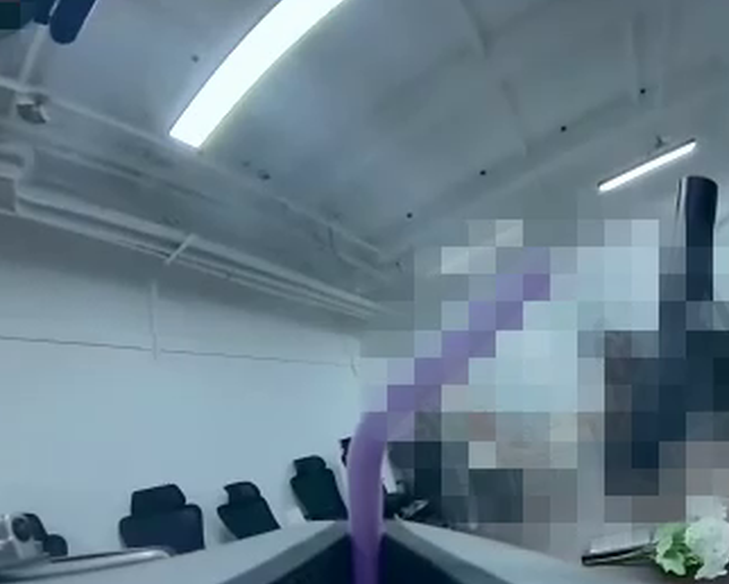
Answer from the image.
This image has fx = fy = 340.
Seen from the camera, the spot at (539, 112) lies at a depth of three hundred twenty-eight centimetres.
The range from the camera to the spot at (98, 152) is two hundred ten centimetres.
Looking at the spot at (191, 327) and the spot at (558, 170), the camera sits closer to the spot at (191, 327).
The straight-line distance between the spot at (628, 134) and the spot at (191, 327) is five hundred seventeen centimetres.
Straight-line distance, the spot at (539, 112) to the spot at (558, 170): ninety-eight centimetres.
The distance separating the spot at (225, 426) and the spot at (397, 345) is roughly two hundred eighty-eight centimetres.
